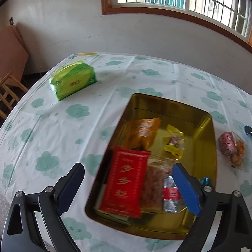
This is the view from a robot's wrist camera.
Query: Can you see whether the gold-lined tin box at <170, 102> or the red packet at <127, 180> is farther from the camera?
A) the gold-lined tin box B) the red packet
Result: A
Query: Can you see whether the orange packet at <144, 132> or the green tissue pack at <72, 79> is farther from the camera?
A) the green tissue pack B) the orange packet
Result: A
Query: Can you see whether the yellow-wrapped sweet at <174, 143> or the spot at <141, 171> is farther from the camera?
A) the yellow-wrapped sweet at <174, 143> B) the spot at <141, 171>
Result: A
